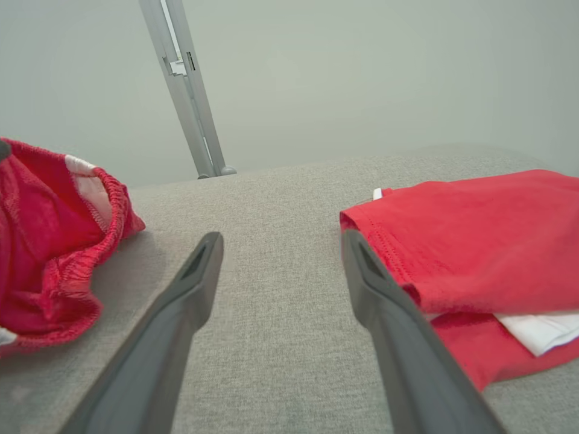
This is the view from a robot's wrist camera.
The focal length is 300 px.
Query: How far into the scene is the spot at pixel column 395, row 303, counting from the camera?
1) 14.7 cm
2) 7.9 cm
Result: 2) 7.9 cm
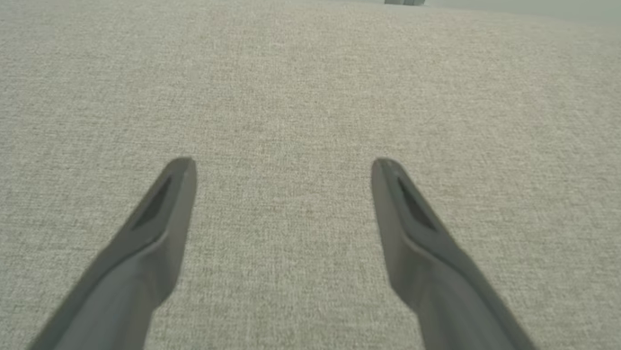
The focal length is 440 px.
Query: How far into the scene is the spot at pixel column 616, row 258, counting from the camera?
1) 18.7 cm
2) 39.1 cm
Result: 1) 18.7 cm
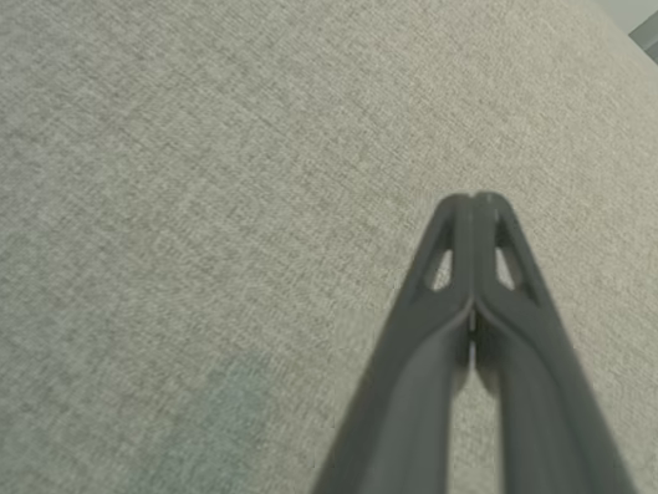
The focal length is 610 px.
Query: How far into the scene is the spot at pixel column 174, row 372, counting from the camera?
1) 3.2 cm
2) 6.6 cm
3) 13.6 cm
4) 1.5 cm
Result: 3) 13.6 cm
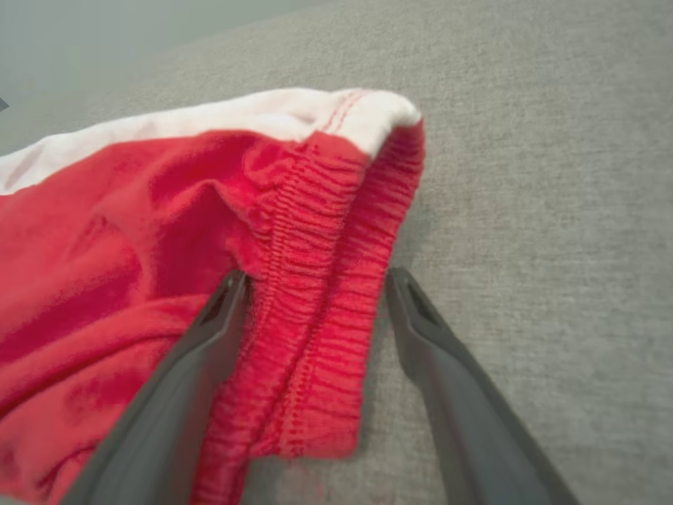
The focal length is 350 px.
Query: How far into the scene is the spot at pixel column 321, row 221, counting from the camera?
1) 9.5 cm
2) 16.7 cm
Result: 1) 9.5 cm
